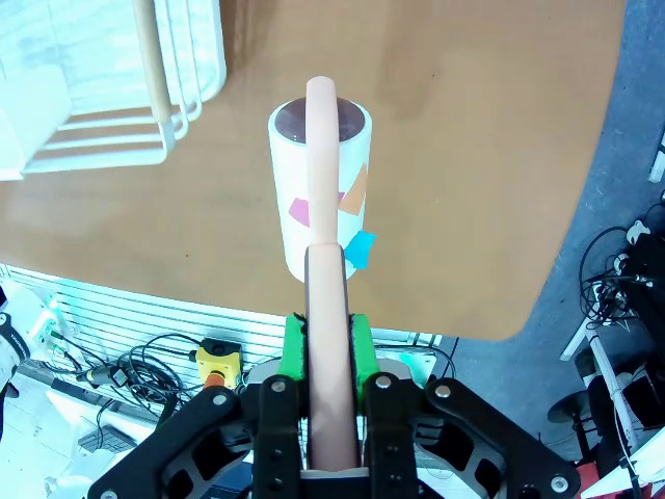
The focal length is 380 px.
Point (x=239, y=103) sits 34.8 cm from the camera.
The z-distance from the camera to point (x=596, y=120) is 30.8 cm.
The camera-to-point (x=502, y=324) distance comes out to 47.2 cm.
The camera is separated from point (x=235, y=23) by 30.2 cm.
